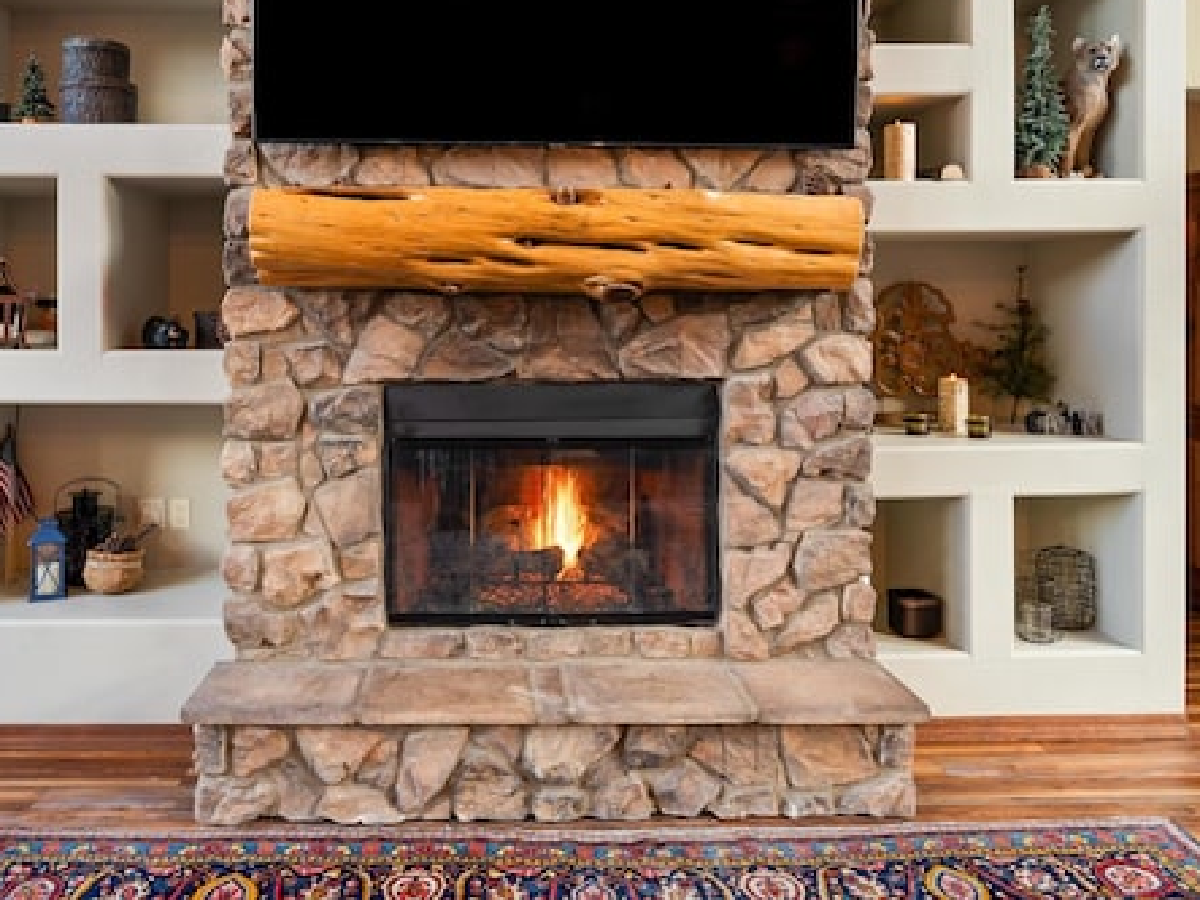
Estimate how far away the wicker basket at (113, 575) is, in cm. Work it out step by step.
Edge pixels: (82, 572), (144, 572)
Actual size: about 20.5 cm
Apparent size = 144 - 82 = 62 px
Focal length: about 1060 px
Depth = focal length * actual size / apparent size = 1060 * 20.5 / 62 = 350.5 cm
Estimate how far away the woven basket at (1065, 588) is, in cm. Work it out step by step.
Edge pixels: (1065, 544), (1065, 632)
Actual size: about 30.4 cm
Apparent size = 632 - 544 = 88 px
Depth = focal length * actual size / apparent size = 1060 * 30.4 / 88 = 366.2 cm
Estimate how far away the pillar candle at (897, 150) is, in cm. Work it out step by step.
Edge pixels: (899, 119), (899, 181)
Actual size: about 20.6 cm
Apparent size = 181 - 119 = 62 px
Depth = focal length * actual size / apparent size = 1060 * 20.6 / 62 = 352.2 cm
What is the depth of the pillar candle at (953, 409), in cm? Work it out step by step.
Edge pixels: (953, 373), (953, 435)
Actual size: about 21.4 cm
Apparent size = 435 - 373 = 62 px
Depth = focal length * actual size / apparent size = 1060 * 21.4 / 62 = 365.9 cm
